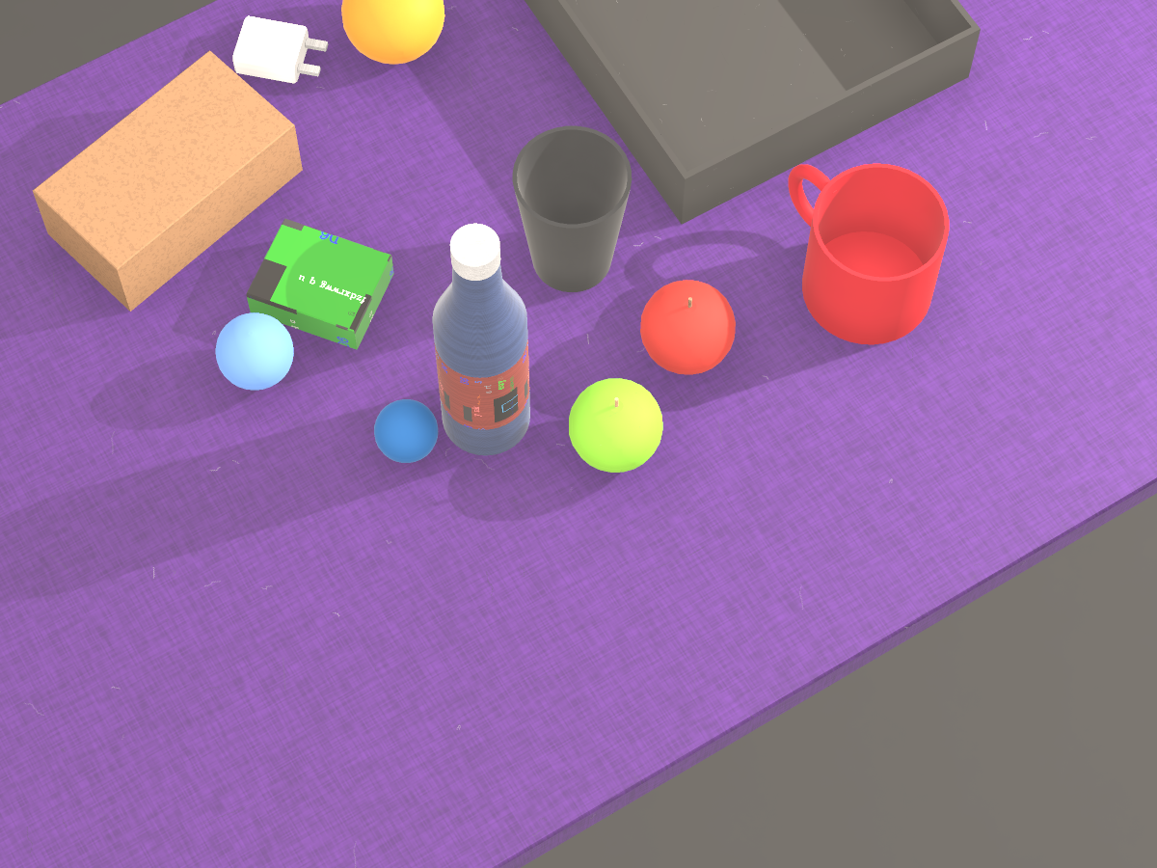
Query: The cup at (572,193) and the point at (108,45): distance? Report lengths in meters. No need to be exact. Format: JSON
Result: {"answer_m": 1.2}
Query: Find the depth of the ball at (406,431). Report lengths in meters. No need to be exact. Format: JSON
Result: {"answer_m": 1.7}
Query: From where this photo was taken, how far away is the point at (119,240)? Report lengths in meters. No need to be exact. Format: JSON
Result: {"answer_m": 1.7}
Query: Is the cup at (572,193) more distant from the camera than 2.4 m? Format: JSON
Result: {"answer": false}
